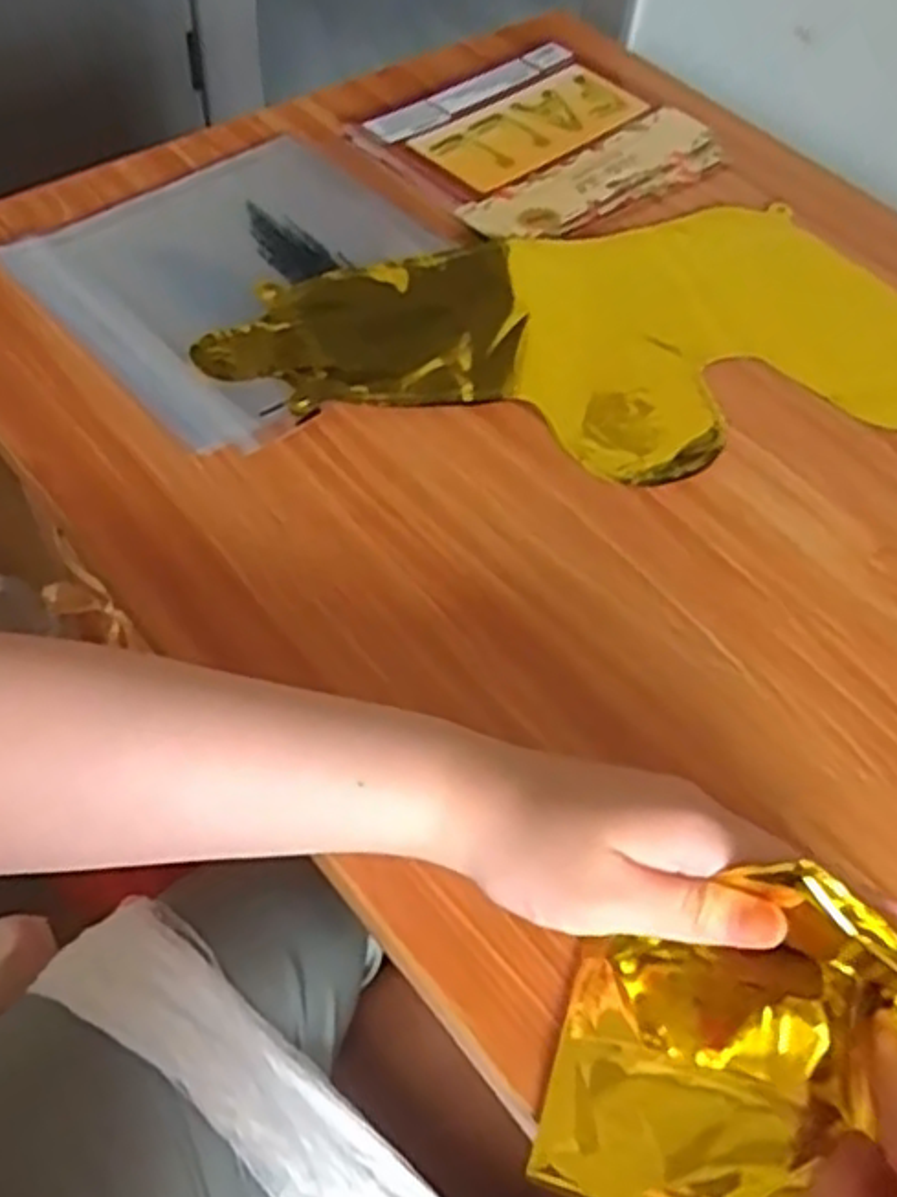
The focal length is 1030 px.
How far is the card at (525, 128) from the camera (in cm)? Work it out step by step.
Edge pixels: (363, 124), (720, 158)
Real size ~ 24.0 cm
Apparent size = sqrt((720 - 363)**2 + (158 - 124)**2) = 359 px
Depth = focal length * real size / apparent size = 1030 * 24.0 / 359 = 68.9 cm
